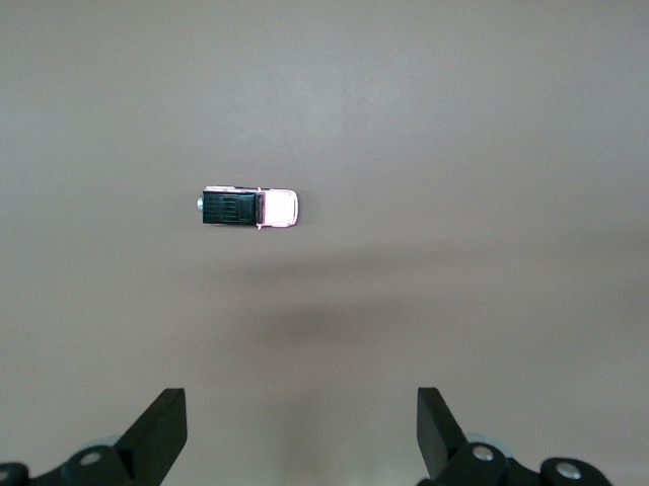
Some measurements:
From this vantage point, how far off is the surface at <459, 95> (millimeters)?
~527 mm
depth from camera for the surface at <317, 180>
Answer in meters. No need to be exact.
~0.55 m
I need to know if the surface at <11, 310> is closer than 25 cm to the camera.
nope
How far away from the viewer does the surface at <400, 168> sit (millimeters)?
~547 mm
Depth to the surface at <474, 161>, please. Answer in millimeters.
~544 mm
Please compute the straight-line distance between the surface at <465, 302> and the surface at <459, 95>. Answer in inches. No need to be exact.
~12 in
